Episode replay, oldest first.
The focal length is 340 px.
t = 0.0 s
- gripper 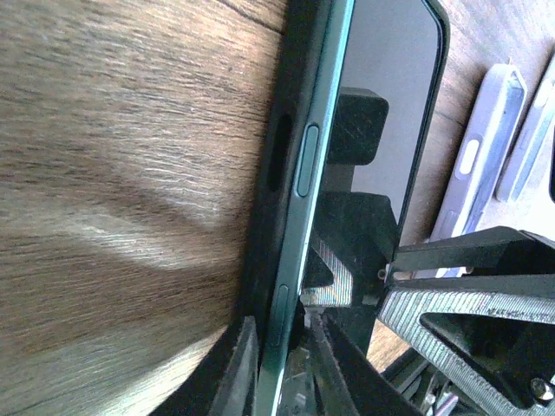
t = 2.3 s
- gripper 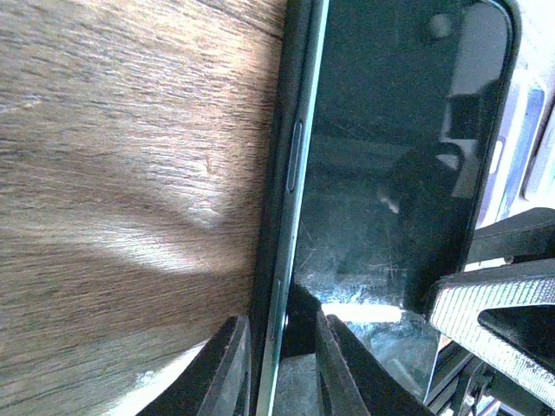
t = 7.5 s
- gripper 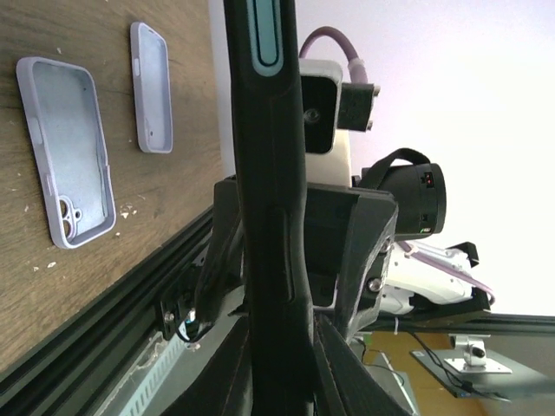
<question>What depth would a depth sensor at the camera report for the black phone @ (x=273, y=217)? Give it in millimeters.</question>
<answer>About 72 mm</answer>
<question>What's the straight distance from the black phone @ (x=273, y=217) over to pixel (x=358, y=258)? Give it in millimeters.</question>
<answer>About 74 mm</answer>
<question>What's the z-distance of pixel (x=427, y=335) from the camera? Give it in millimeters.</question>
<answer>About 843 mm</answer>
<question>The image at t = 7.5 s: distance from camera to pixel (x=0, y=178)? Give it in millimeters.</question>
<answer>About 234 mm</answer>
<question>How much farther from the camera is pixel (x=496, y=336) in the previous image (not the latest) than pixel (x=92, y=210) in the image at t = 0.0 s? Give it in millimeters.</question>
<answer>52 mm</answer>
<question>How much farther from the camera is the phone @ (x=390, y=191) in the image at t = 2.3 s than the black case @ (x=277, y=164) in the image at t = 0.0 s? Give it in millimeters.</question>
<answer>23 mm</answer>
